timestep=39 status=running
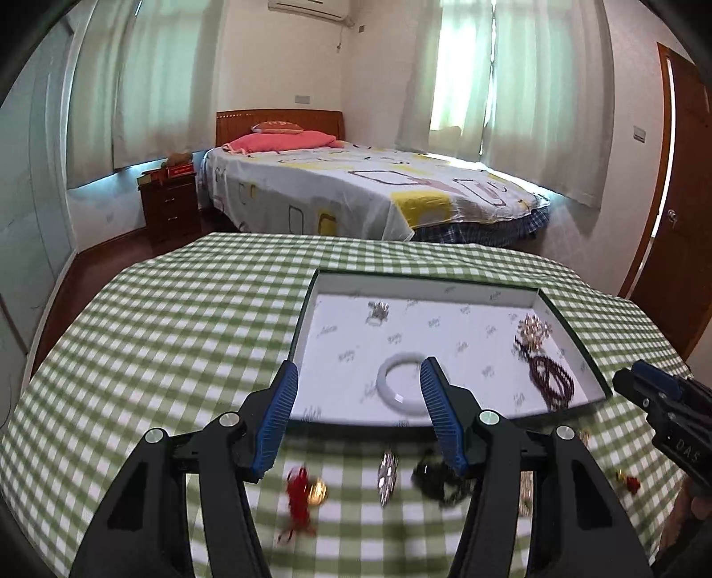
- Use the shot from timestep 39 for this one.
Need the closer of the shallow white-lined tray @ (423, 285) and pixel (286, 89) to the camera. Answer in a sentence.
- It looks like the shallow white-lined tray @ (423, 285) is nearer.
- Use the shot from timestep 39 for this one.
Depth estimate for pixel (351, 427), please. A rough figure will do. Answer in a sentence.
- Pixel (351, 427) sits about 0.17 meters away.
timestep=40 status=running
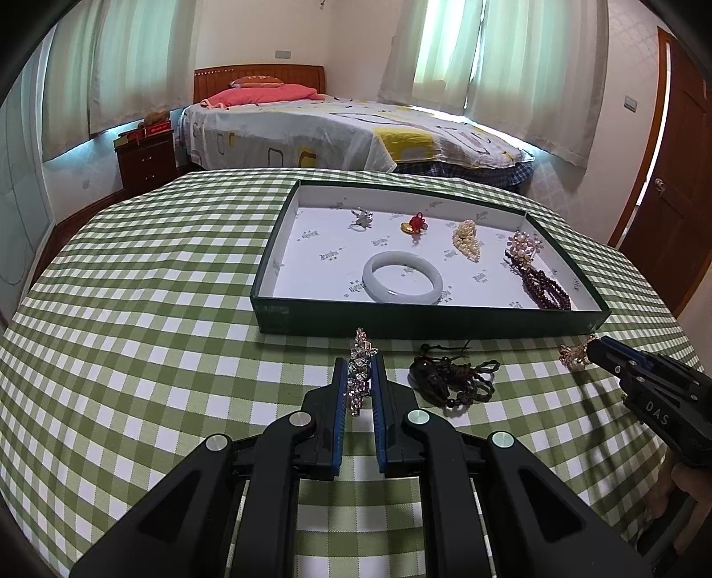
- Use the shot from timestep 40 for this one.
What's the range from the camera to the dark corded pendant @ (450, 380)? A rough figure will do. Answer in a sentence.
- I'd estimate 0.16 meters.
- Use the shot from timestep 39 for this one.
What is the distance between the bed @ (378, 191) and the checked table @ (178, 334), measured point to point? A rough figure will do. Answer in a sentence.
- I get 0.52 meters.
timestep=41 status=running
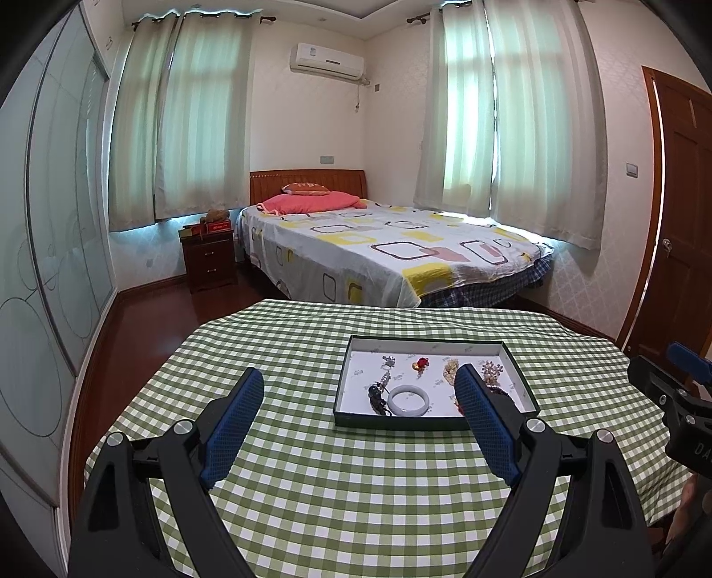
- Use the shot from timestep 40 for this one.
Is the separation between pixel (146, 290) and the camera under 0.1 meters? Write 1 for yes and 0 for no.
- 0
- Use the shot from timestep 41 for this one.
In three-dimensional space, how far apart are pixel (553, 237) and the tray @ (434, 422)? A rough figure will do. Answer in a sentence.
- I get 1.75 meters.
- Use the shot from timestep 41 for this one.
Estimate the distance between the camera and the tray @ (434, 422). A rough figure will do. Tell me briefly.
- About 0.36 meters from the camera.
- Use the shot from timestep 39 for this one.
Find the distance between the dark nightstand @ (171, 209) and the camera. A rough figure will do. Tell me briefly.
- Roughly 1.59 meters.
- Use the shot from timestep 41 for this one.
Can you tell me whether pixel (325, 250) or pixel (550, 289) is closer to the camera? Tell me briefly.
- Should be pixel (325, 250).
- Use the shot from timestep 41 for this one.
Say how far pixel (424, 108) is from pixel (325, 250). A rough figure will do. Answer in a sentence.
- I get 2.01 meters.
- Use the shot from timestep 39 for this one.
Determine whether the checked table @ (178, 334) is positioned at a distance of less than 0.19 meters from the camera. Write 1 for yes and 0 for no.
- 0
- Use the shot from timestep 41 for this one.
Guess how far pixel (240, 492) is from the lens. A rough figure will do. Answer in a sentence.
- It's roughly 0.26 meters from the lens.
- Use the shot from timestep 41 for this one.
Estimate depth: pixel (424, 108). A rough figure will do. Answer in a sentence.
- Its depth is about 2.08 meters.
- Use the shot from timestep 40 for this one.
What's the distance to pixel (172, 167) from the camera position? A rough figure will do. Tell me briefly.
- Around 1.49 meters.
